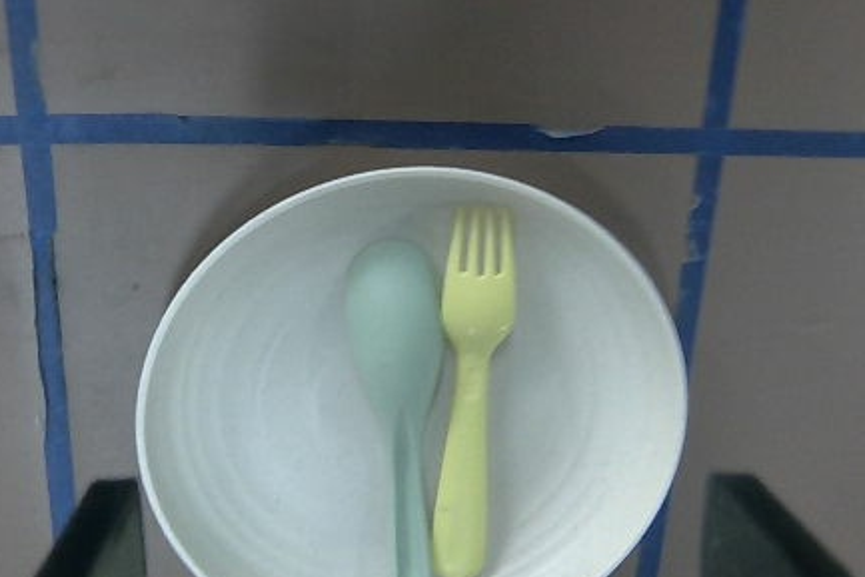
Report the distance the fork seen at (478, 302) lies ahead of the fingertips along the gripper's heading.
Roughly 17.5 cm.
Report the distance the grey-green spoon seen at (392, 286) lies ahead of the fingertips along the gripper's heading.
Roughly 18.3 cm.
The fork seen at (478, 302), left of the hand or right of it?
I'm going with right.
